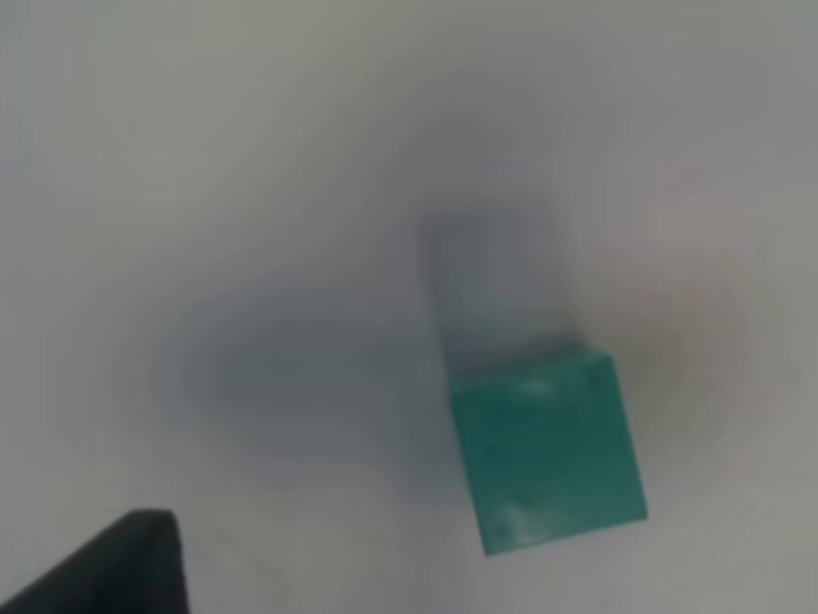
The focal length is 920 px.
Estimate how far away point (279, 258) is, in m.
0.260
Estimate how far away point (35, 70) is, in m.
0.256
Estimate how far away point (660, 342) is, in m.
0.267
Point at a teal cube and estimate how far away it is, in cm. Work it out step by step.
Location: (546, 445)
Endpoints: (466, 467), (626, 430)
Apparent span = √((626 - 466)² + (467 - 430)²) = 164 px
Real span ≈ 4.0 cm
Depth = focal length × real span / apparent span = 920 × 4.0 / 164 = 22.4 cm
